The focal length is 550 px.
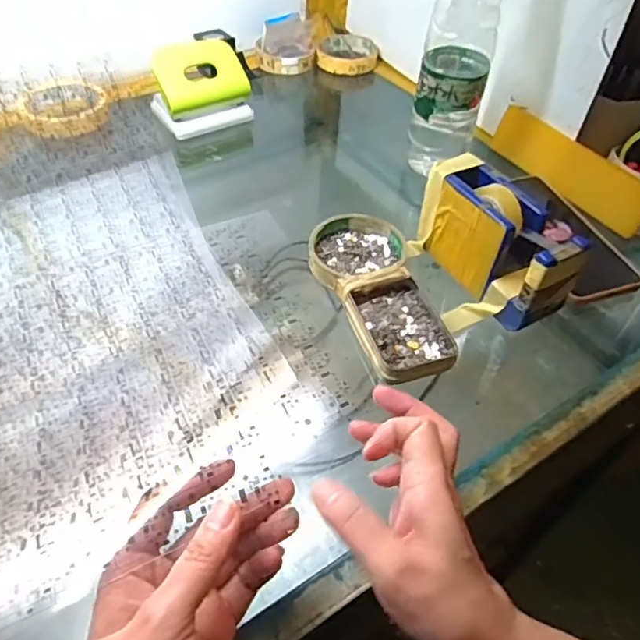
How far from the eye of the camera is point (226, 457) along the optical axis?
297 mm

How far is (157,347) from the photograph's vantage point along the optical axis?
38.8cm

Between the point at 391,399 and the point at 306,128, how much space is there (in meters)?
0.74

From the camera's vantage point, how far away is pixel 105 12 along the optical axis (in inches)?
26.54

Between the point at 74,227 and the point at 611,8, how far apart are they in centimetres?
52.0

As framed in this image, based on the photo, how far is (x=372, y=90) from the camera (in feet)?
2.83

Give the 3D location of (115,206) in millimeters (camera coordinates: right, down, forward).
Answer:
(-199, -110, 531)

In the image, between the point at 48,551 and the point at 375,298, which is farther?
the point at 375,298

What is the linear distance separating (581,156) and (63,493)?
1.801 feet

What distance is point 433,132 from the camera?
55.1 cm

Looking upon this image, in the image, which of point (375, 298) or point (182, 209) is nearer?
point (375, 298)

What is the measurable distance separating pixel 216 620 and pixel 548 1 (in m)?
0.58

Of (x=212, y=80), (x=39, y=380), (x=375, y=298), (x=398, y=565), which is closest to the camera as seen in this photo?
(x=398, y=565)

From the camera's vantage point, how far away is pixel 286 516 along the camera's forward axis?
28.4 centimetres

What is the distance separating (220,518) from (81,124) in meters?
0.48

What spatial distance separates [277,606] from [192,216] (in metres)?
0.35

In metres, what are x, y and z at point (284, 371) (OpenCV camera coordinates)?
(-0.021, 0.031, 0.330)

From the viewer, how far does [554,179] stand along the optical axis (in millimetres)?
589

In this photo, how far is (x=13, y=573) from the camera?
0.27 meters

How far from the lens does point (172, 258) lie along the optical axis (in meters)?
0.48

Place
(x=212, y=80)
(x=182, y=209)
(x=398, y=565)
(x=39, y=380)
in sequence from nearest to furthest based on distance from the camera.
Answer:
(x=398, y=565), (x=39, y=380), (x=182, y=209), (x=212, y=80)

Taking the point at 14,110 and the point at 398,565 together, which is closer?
the point at 398,565

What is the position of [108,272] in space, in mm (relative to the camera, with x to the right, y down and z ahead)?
(-181, -41, 469)
